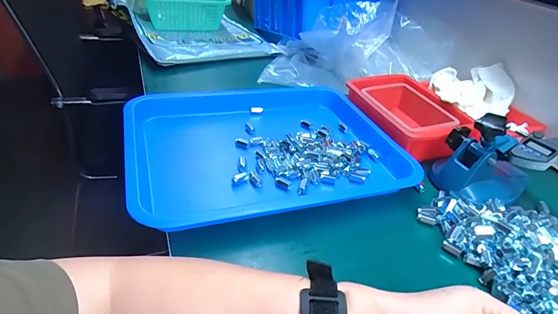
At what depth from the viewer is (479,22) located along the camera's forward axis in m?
0.673

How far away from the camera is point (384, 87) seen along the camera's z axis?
2.114ft

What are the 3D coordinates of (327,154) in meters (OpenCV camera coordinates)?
(0.071, -0.004, 0.517)

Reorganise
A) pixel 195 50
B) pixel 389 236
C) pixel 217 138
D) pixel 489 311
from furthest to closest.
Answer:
pixel 195 50 > pixel 217 138 > pixel 389 236 > pixel 489 311

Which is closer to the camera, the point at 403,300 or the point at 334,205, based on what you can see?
the point at 403,300

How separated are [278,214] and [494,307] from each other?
236 mm

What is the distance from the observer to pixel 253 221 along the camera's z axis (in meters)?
0.420

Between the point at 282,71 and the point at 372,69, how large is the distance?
0.644 ft

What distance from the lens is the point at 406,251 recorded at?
0.412 metres

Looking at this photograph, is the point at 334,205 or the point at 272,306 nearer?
the point at 272,306

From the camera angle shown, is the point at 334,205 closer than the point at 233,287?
No

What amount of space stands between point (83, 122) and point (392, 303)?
0.916m

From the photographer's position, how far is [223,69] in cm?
81.0

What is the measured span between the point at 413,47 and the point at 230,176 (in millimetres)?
532

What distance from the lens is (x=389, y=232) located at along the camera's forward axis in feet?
1.410

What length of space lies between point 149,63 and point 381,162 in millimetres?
533

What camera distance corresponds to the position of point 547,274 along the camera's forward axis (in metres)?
0.349

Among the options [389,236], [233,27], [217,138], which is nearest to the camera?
[389,236]

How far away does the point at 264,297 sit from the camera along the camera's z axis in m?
0.267

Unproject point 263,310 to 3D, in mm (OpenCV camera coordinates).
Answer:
(-12, 114, 261)

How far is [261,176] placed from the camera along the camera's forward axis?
48.1 centimetres

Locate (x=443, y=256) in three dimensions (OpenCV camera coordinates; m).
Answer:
(0.192, 0.116, 0.409)

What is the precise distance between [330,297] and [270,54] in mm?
706
